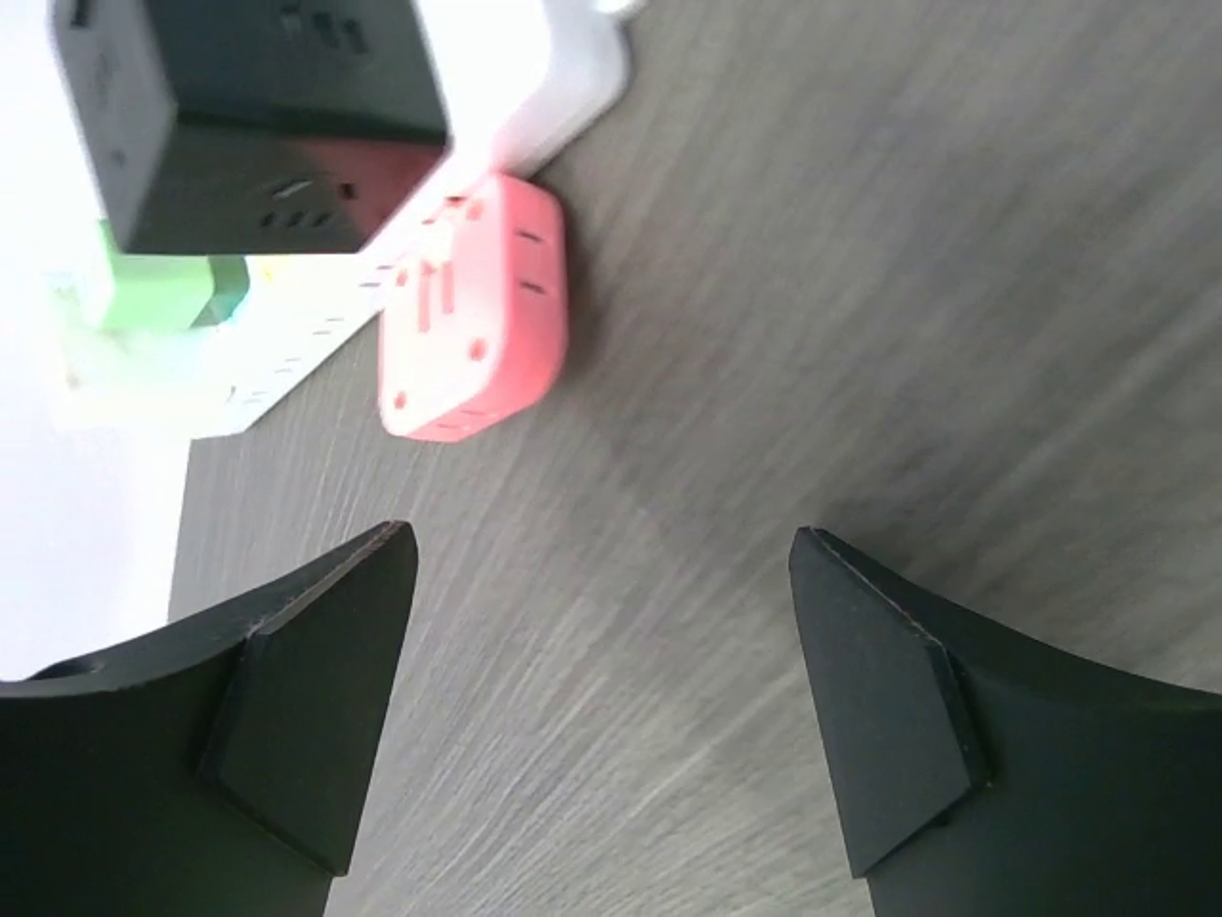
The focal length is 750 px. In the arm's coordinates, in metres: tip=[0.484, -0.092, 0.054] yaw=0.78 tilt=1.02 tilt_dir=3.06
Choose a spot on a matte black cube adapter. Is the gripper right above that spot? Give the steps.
Matte black cube adapter: pixel (252, 125)
Spot straight below the gripper: (713, 518)
Offset right in the picture ≈ -0.049 m
Offset up in the picture ≈ 0.080 m
Picture right, in the arm's axes = (cos(yaw), sin(yaw)) = (cos(0.78), sin(0.78)) = (0.711, 0.703)
Picture up, in the arm's axes = (-sin(yaw), cos(yaw)) = (-0.703, 0.711)
Move = offset right × picture right + offset up × picture up = -0.049 × (0.711, 0.703) + 0.080 × (-0.703, 0.711) = (-0.091, 0.022) m
Goal = tip + move = (0.484, -0.092) + (-0.091, 0.022) = (0.393, -0.070) m
Length of the move = √((-0.091)² + 0.022²) = 0.094 m
Lined up (within 0.02 m)? 0.094 ≥ 0.02, so no
